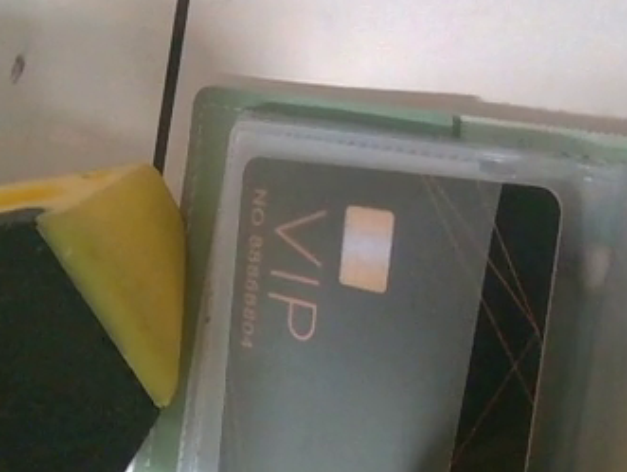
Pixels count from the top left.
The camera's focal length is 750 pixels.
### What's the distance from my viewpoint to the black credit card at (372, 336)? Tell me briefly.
It's 4.1 inches away.

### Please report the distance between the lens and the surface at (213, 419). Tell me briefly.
The surface at (213, 419) sits about 5.0 inches away.

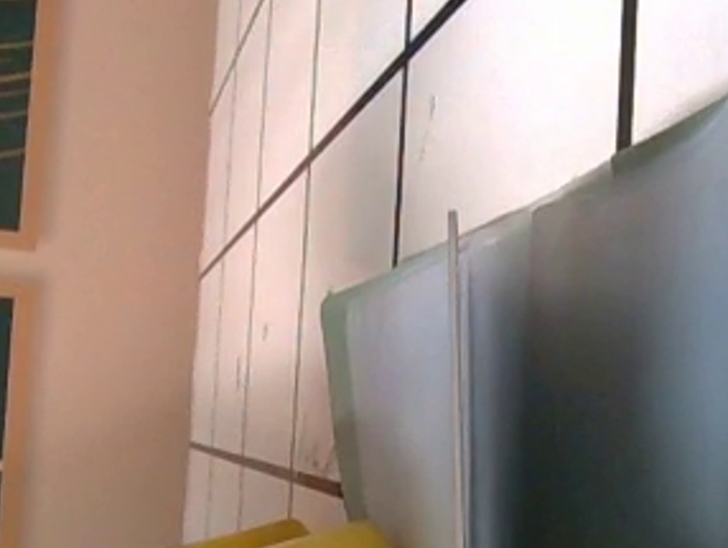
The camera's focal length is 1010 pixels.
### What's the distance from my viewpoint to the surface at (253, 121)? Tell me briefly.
It's 18.2 inches away.

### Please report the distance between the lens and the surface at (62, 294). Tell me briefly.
The surface at (62, 294) sits about 26.0 inches away.

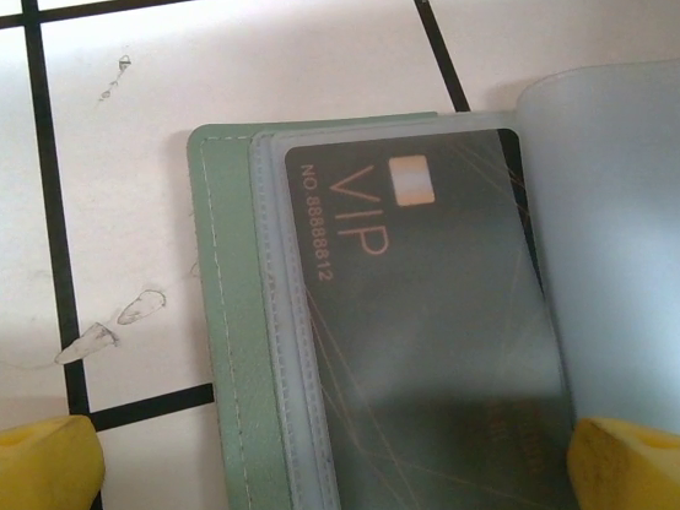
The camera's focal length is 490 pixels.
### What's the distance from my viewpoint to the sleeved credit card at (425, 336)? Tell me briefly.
It's 3.9 inches away.

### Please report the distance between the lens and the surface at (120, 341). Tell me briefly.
The surface at (120, 341) sits about 3.9 inches away.

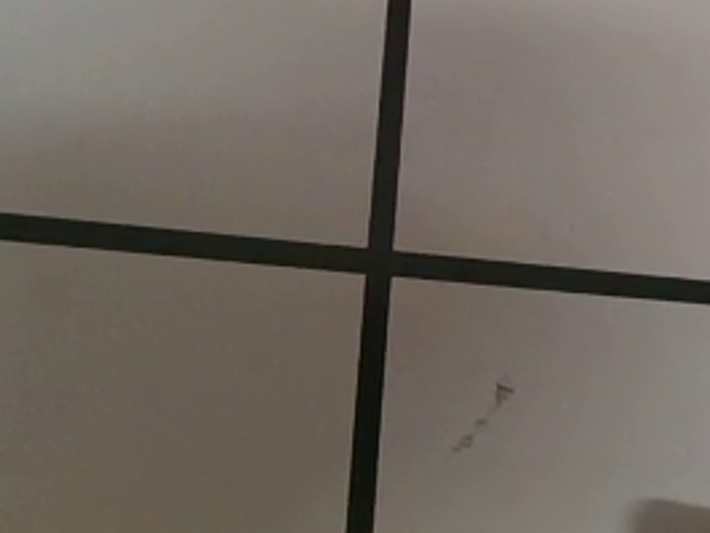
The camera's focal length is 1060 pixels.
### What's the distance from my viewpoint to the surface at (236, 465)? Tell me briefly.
It's 6.1 inches away.

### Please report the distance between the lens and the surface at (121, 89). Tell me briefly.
The surface at (121, 89) sits about 6.4 inches away.

